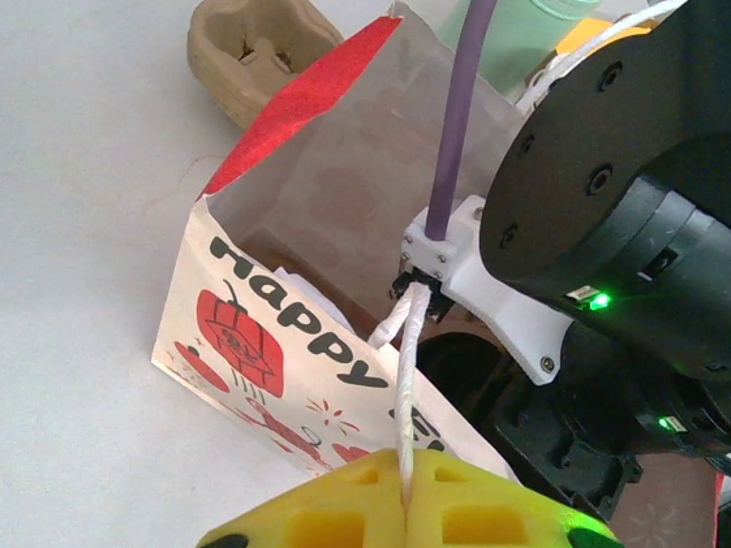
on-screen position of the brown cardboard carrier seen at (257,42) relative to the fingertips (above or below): above
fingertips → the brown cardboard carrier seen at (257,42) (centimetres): 41.5
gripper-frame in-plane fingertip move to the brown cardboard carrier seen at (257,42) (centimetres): left 12.0, up 7.2
